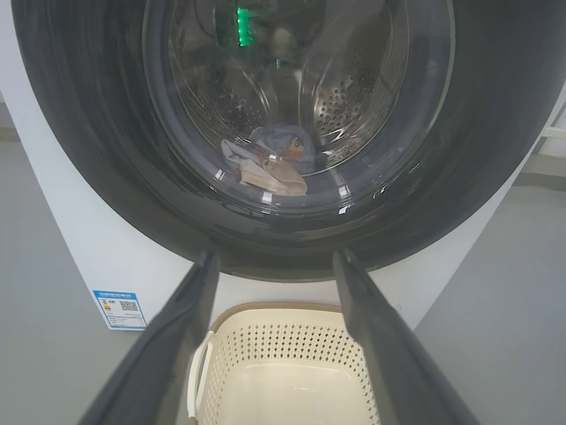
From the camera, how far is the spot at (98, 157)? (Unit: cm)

28.1cm.

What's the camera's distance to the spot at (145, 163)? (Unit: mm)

295mm.

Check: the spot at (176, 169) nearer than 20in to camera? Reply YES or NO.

YES.

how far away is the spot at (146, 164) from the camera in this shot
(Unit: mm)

296mm.

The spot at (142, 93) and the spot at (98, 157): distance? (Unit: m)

0.077m.

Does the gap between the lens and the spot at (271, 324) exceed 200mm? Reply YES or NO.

YES.

